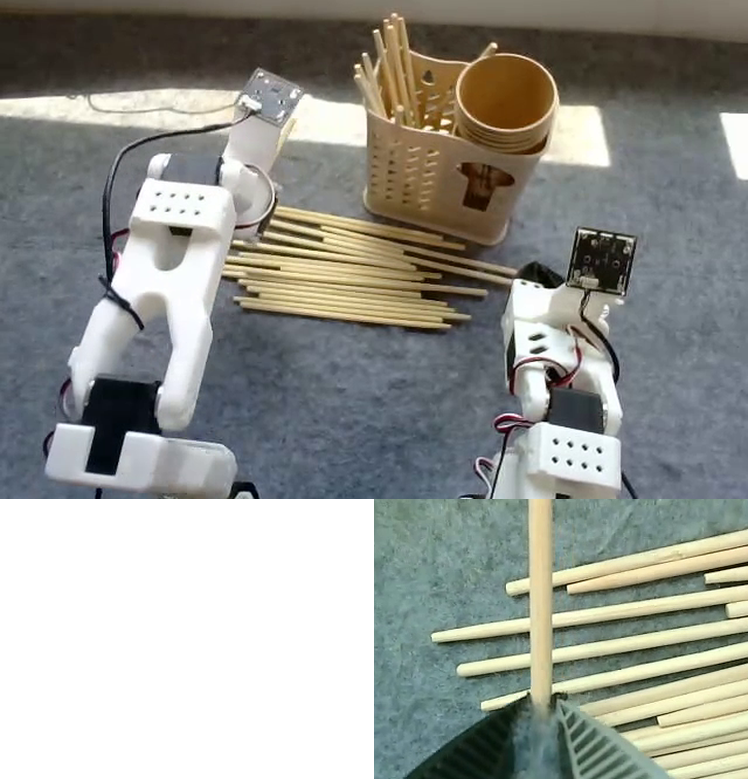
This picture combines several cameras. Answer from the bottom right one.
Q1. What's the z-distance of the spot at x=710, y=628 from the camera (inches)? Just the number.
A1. 6.8

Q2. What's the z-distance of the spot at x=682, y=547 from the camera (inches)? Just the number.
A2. 6.8

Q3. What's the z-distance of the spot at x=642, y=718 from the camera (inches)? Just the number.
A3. 7.2

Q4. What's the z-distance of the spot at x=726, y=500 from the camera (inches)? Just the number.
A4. 6.8

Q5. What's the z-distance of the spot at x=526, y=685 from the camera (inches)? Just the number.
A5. 7.5

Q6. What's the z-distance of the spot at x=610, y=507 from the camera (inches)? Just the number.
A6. 7.1

